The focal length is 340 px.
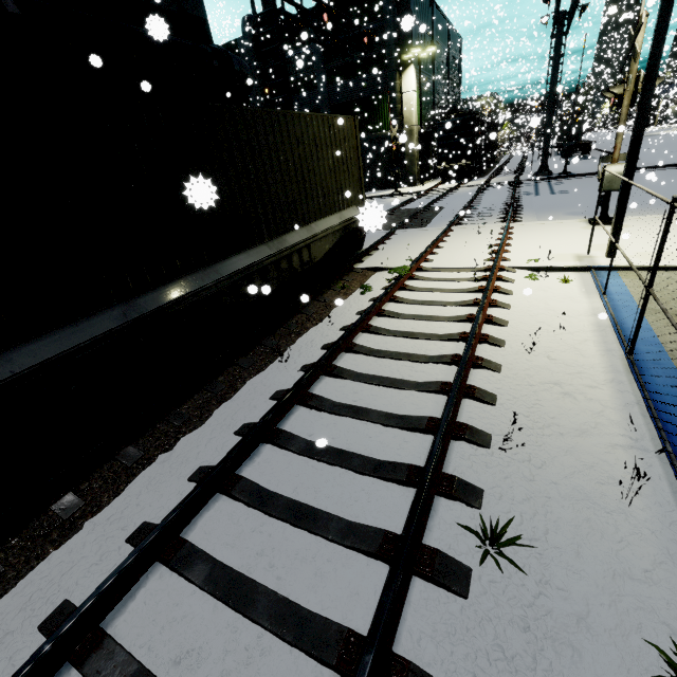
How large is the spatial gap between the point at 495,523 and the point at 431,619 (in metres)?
1.00

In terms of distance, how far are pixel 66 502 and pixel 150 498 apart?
1.00 m

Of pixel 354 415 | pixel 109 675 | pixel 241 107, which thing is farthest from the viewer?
pixel 241 107

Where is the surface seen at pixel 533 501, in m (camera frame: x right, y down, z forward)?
(1.83, 1.53, 3.17)

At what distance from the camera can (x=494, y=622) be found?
2.39 m

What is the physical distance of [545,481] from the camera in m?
3.35

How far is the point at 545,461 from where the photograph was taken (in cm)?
355

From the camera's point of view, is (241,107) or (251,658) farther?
(241,107)

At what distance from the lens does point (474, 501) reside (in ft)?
10.2

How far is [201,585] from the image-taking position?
2.81 meters

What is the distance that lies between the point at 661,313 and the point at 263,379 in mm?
6888

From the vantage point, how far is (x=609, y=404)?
4129mm

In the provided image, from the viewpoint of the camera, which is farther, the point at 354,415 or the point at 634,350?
the point at 634,350

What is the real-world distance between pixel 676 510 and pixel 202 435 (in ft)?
16.8

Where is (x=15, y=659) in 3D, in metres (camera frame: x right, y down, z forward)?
(-2.43, 2.41, 2.54)

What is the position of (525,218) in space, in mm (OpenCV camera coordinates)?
(7640, -4913, 13852)

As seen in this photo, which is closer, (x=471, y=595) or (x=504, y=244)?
(x=471, y=595)

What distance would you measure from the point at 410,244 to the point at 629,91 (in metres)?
7.05

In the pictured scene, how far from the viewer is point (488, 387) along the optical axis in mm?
4574

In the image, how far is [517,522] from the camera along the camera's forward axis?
118 inches

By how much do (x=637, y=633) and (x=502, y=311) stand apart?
5.09 meters

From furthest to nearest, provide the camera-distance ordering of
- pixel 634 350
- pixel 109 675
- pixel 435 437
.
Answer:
pixel 634 350, pixel 435 437, pixel 109 675

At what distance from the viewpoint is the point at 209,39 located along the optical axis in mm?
10688
